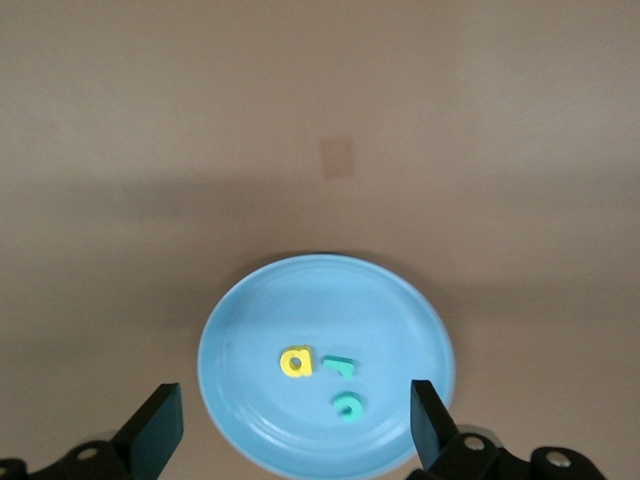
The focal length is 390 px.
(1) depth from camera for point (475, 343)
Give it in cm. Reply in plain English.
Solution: The depth of point (475, 343) is 31.4 cm.
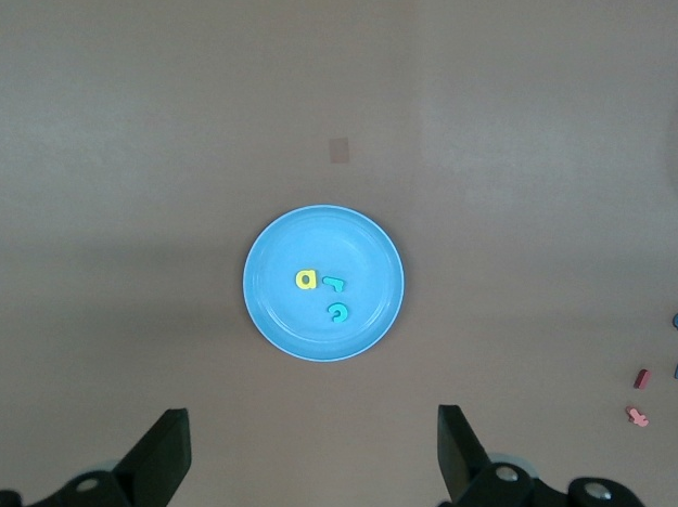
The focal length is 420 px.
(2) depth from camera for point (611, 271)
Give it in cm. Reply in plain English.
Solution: The depth of point (611, 271) is 55.1 cm.
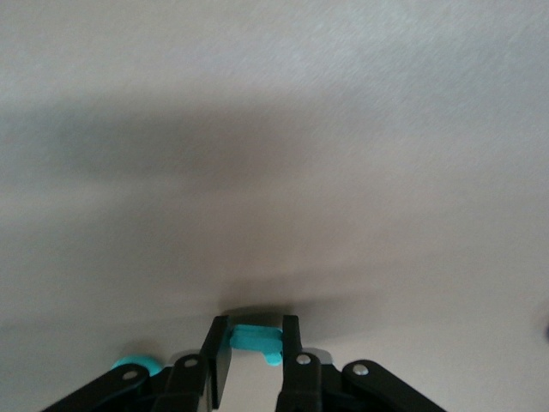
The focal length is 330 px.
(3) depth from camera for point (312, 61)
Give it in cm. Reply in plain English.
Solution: The depth of point (312, 61) is 12.5 cm.
